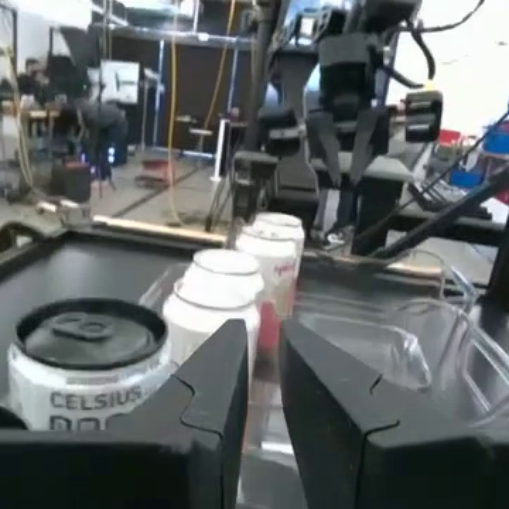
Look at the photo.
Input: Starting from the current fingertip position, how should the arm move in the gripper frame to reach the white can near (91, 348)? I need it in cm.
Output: 5.8 centimetres to the left, 2.9 centimetres down and 4.3 centimetres forward.
